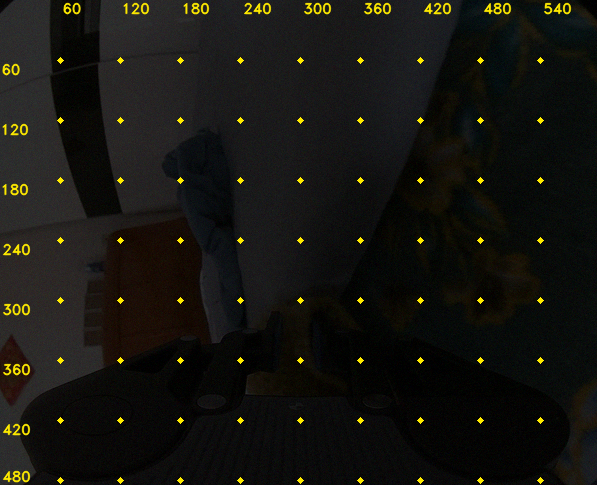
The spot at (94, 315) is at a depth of 48.2 in.
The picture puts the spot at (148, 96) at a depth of 42.6 in.
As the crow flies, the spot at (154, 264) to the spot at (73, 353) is 28.2 in.
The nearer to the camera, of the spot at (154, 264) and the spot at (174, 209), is the spot at (154, 264).
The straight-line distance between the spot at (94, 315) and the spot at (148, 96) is 47.5 in.
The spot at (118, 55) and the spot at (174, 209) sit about 42.3 in from each other.
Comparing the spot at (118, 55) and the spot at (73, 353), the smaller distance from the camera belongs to the spot at (118, 55).
